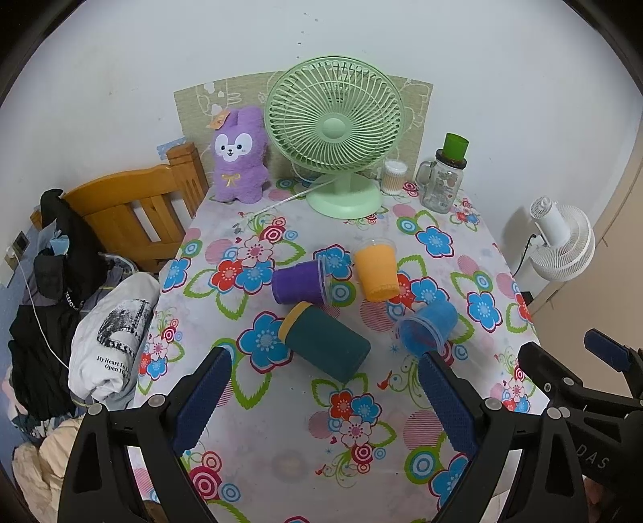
point (338, 486) camera range	8.9 inches
lens-to-point (302, 310) distance	12.3 inches
farthest of point (362, 218) and point (315, 445)	point (362, 218)
point (372, 429) distance from viewpoint	10.7 inches
point (338, 486) to point (362, 218) straight line	19.0 inches
